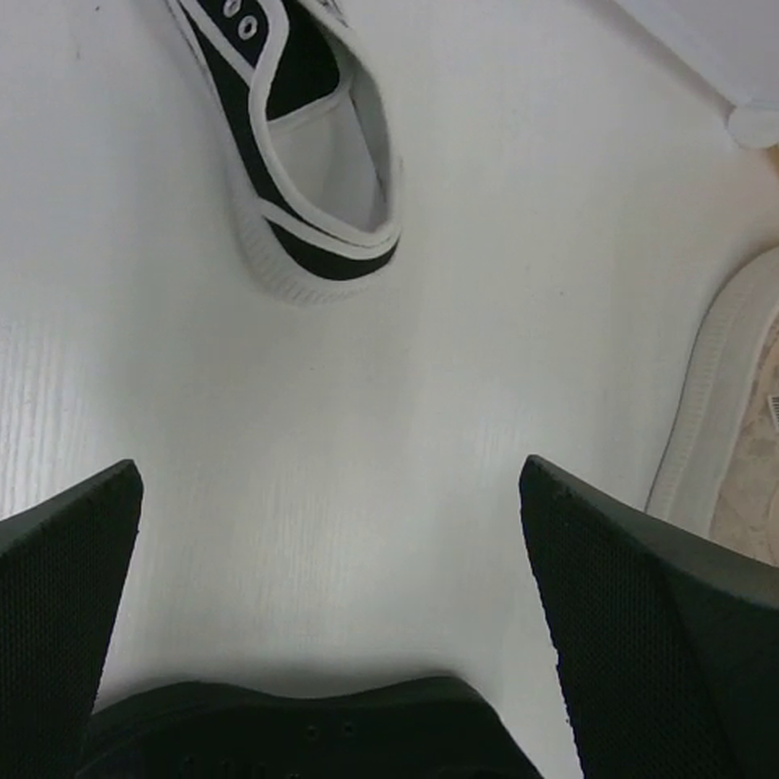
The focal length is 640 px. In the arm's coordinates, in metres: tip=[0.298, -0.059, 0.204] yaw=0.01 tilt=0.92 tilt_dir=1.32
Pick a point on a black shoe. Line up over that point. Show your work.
Black shoe: pixel (432, 729)
Where the gripper would land: (210, 426)
Error right in the picture ~ 0.115 m
Error up in the picture ~ -0.167 m
Picture right, in the arm's axes = (cos(yaw), sin(yaw)) = (cos(0.01), sin(0.01)) = (1.000, 0.010)
Picture up, in the arm's axes = (-sin(yaw), cos(yaw)) = (-0.010, 1.000)
Move = error right * picture right + error up * picture up = 0.115 * (1.000, 0.010) + (-0.167) * (-0.010, 1.000) = (0.117, -0.166) m
New position = tip + move = (0.298, -0.059) + (0.117, -0.166) = (0.415, -0.225) m
Distance to move = sqrt(0.117**2 + (-0.166)**2) = 0.203 m
Already lined up (within 0.02 m)? 0.203 >= 0.02, so no
